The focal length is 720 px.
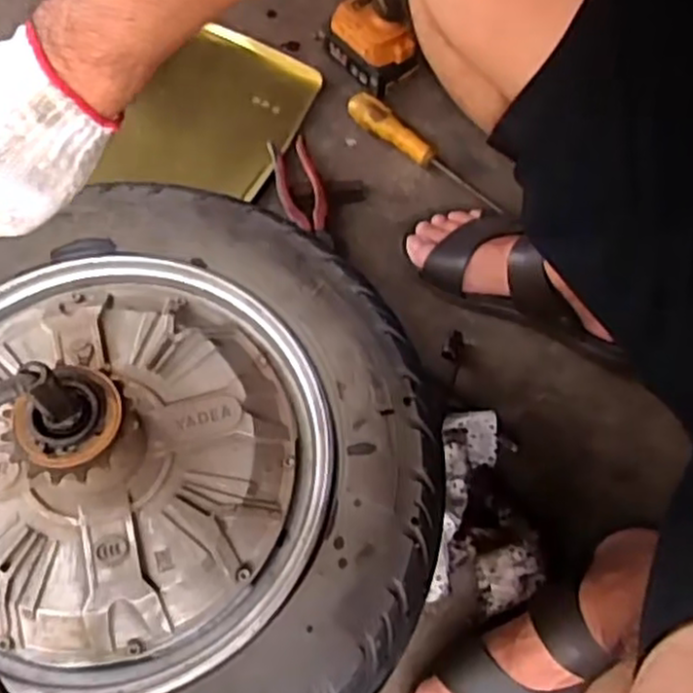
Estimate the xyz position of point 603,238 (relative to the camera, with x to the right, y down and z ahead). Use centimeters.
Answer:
(16.9, -7.1, 47.9)

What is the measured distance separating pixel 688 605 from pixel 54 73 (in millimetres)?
358

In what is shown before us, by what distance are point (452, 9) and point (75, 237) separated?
27.1 cm

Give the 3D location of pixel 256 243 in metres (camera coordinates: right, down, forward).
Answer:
(-0.059, -0.067, 0.474)

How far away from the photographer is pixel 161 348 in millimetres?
431

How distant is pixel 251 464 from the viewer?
41.0 centimetres

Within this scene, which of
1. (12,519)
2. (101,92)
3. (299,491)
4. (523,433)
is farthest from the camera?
(523,433)

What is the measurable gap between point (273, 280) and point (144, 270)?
88 mm

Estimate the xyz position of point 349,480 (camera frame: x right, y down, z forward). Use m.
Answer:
(0.002, 0.076, 0.412)

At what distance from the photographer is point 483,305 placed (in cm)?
71.9

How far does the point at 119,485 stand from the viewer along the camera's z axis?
399mm

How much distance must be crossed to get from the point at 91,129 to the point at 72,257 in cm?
15.6

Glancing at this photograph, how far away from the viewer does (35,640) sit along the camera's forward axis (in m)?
0.378

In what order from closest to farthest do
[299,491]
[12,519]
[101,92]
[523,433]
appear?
[101,92] → [12,519] → [299,491] → [523,433]

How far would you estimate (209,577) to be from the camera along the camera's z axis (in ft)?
1.266

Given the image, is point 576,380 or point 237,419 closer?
point 237,419

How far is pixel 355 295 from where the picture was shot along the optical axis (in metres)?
0.466

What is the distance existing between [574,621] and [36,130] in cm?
47.7

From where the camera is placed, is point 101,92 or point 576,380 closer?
point 101,92

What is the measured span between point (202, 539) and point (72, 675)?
3.88 inches

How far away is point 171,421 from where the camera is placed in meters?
0.416

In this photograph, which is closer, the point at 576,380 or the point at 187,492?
the point at 187,492

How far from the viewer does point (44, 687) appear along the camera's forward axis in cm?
37.6
